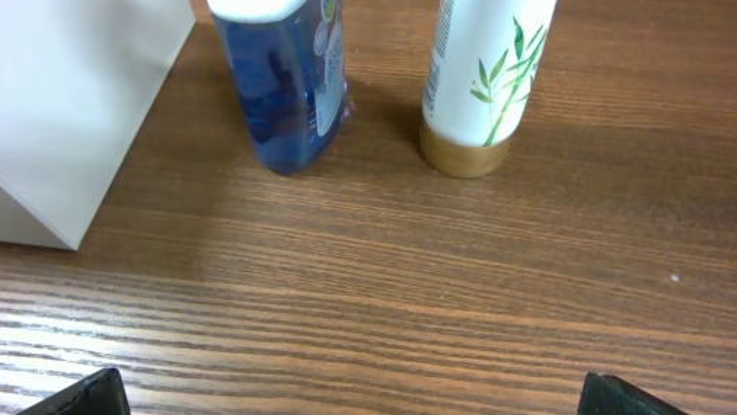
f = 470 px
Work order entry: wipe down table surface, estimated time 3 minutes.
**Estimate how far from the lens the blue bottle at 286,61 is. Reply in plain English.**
0.19 m or so.

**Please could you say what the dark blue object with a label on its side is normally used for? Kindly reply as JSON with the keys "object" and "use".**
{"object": "dark blue bottle", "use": "holding a liquid or similar product"}

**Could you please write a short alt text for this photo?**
Two containers and a white object stand on a striped wood-grain surface, with dark gripper tips at the bottom edge.

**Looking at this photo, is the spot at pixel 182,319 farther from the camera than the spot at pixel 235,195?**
Nope.

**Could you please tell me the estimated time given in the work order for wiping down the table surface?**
3 minutes

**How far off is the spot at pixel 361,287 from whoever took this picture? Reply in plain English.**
It's 0.22 m away.

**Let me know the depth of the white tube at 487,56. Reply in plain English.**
I'd estimate 0.19 m.

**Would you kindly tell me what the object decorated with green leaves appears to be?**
It appears to be a white cylindrical container with a tan or gold-coloured base.

